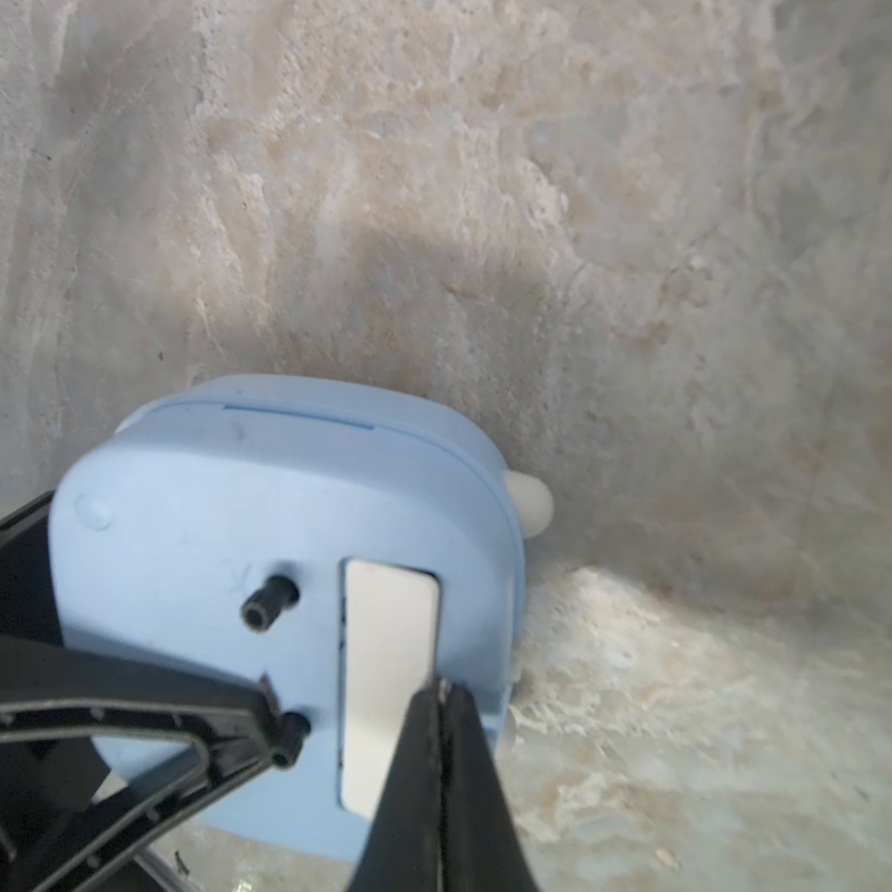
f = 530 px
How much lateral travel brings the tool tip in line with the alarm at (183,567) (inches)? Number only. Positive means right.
-1.9
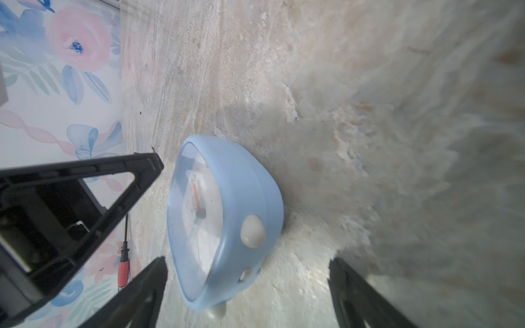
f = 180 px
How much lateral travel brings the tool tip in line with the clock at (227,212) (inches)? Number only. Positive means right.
-0.5
